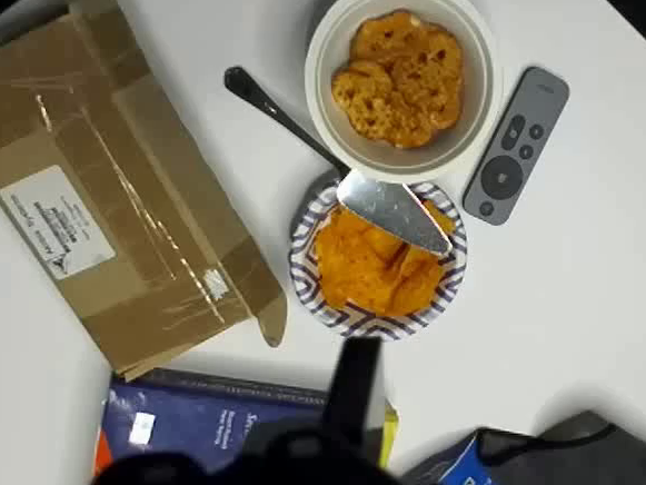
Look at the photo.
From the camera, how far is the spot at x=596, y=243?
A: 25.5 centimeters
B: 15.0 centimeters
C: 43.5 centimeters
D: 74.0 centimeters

D

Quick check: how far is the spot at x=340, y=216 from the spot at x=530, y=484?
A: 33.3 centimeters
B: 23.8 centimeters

A

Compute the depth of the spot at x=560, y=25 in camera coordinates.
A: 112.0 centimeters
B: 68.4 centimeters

B

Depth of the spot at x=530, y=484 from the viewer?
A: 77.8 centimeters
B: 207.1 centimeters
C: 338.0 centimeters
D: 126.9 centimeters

A

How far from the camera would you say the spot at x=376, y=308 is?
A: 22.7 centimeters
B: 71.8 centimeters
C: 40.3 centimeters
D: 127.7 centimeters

B

